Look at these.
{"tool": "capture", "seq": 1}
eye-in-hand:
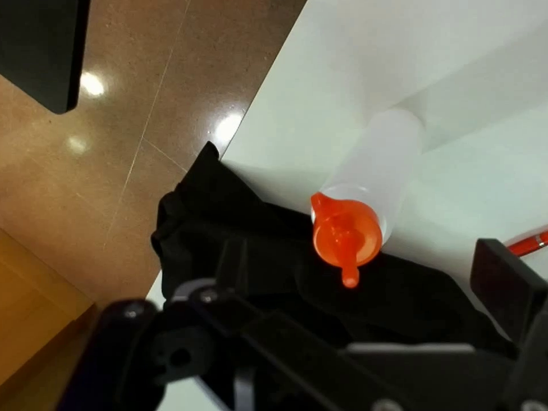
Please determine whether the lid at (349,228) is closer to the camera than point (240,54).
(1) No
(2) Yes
(2)

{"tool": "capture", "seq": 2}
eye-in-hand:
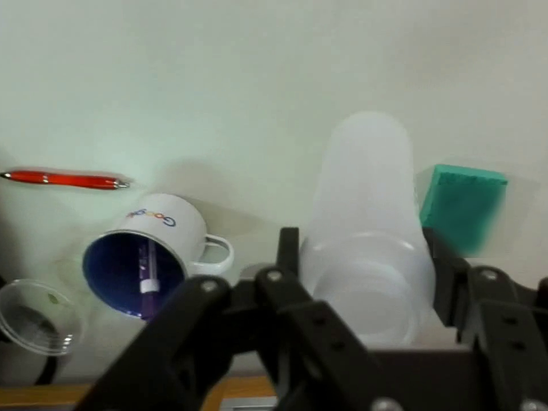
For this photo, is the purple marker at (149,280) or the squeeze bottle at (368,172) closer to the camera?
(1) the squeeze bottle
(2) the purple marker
(1)

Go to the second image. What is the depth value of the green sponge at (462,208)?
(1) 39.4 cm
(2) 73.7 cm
(1)

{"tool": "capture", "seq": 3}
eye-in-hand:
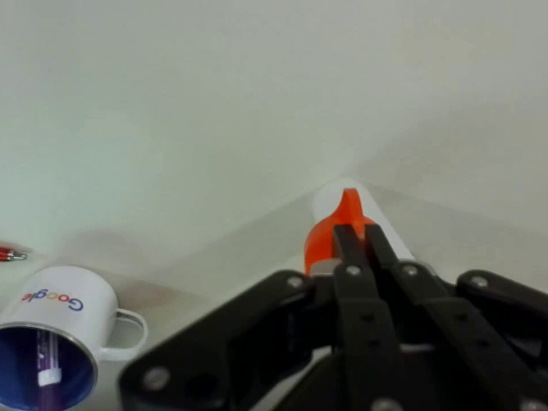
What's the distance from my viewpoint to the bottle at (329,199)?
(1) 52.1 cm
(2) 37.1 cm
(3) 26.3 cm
(2)

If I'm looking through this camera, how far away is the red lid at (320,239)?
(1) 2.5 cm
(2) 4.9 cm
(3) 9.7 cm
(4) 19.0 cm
(4)

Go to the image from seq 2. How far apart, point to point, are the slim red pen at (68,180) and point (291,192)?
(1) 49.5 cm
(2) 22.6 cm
(2)

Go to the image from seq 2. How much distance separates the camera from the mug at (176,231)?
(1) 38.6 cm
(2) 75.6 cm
(1)

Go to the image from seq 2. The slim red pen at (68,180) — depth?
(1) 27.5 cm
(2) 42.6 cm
(2)

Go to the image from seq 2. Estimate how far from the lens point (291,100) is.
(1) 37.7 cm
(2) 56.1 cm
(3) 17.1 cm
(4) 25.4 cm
(1)

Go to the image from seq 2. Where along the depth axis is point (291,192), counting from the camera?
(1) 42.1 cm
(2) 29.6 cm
(1)

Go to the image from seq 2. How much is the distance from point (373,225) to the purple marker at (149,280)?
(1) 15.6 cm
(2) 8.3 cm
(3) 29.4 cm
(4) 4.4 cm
(3)

